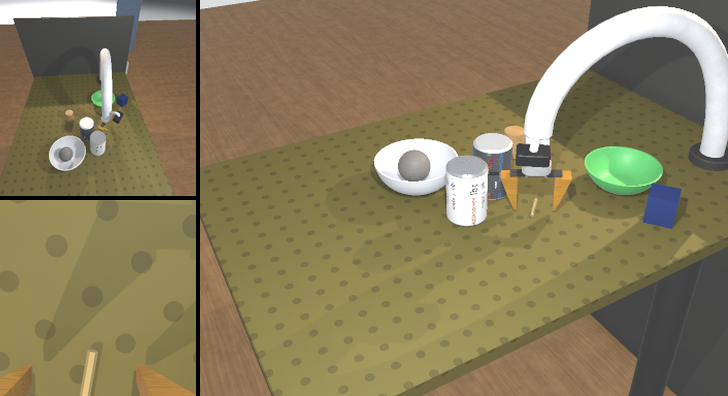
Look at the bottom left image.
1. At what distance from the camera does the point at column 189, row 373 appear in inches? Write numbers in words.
Six inches.
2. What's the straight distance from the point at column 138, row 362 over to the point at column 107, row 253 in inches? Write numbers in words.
Three inches.
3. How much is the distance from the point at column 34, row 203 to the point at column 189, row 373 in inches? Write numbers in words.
Six inches.
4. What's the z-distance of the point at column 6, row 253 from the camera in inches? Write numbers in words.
Six inches.
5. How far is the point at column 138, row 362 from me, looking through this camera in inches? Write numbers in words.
Six inches.
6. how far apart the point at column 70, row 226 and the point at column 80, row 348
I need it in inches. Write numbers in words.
Three inches.
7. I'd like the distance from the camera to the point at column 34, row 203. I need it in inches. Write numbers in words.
Six inches.
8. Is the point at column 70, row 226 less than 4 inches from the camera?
No.
